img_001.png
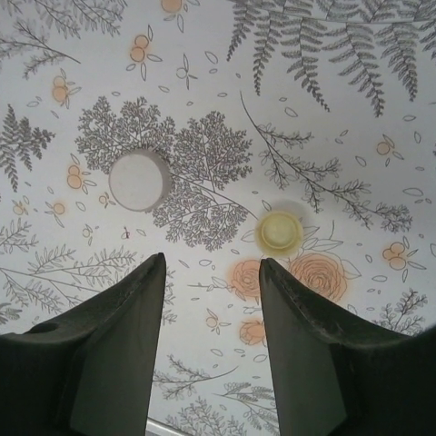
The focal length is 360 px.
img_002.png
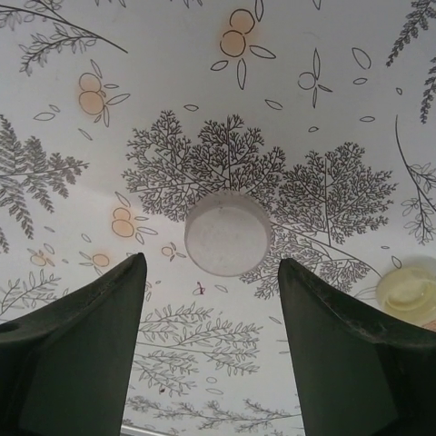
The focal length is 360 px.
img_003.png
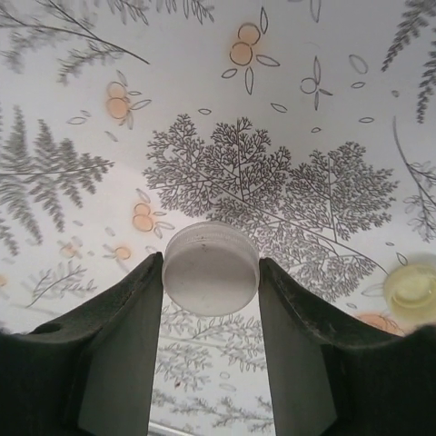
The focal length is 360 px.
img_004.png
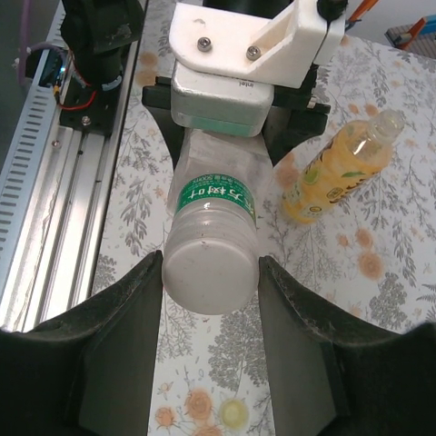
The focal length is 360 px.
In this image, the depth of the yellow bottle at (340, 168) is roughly three hundred eighty-two millimetres.
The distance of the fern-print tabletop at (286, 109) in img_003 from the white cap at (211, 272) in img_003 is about seventy-nine millimetres.
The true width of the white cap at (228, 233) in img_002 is thirty-nine millimetres.
